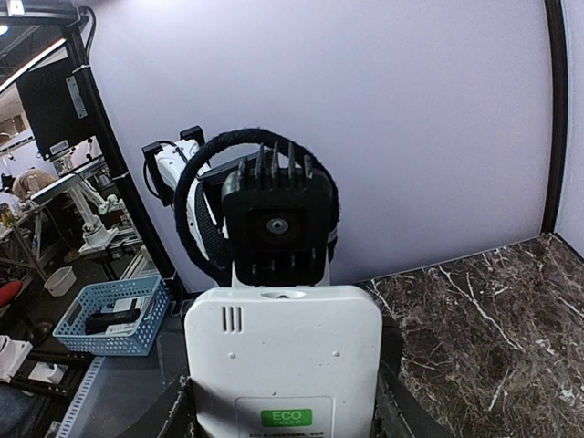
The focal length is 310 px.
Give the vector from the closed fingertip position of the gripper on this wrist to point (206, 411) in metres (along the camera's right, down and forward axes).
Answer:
(-0.028, 0.016, 0.000)

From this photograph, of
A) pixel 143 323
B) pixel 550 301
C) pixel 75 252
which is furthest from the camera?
pixel 75 252

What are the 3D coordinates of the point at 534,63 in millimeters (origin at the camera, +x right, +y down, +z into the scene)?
(557, -348, 478)

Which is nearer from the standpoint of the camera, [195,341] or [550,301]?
[195,341]

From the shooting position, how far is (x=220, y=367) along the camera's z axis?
9.3cm

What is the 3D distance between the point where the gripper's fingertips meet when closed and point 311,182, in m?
0.067

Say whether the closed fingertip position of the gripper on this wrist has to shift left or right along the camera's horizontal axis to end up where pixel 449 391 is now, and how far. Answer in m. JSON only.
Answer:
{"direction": "right", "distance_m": 0.044}

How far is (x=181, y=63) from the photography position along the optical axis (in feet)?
1.701

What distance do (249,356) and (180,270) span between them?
709 millimetres

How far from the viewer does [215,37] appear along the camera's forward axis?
19.53 inches

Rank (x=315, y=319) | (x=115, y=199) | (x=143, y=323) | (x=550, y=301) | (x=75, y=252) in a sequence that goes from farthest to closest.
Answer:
(x=75, y=252) → (x=115, y=199) → (x=143, y=323) → (x=550, y=301) → (x=315, y=319)

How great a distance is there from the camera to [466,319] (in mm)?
502

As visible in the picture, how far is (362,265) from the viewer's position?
27.97 inches

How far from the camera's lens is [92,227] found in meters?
1.113

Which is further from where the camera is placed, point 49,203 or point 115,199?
point 49,203

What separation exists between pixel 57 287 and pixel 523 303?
10.492 feet

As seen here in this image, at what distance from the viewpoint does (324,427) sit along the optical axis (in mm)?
93

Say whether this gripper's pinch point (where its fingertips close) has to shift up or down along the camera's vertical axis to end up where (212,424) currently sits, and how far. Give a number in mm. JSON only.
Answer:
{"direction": "down", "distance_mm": 22}

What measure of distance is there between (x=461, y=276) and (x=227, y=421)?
2.145 ft

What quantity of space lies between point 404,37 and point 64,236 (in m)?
3.648

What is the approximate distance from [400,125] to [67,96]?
2.558ft

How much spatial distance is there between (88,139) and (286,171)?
0.790 metres

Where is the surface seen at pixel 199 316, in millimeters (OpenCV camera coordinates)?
(-26, 30, 92)

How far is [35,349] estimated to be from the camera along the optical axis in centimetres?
66.6

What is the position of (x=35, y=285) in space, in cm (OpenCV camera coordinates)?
(-258.1, 67.8, 249.0)

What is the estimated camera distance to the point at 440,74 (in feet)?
1.681

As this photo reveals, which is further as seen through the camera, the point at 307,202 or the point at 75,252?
the point at 75,252
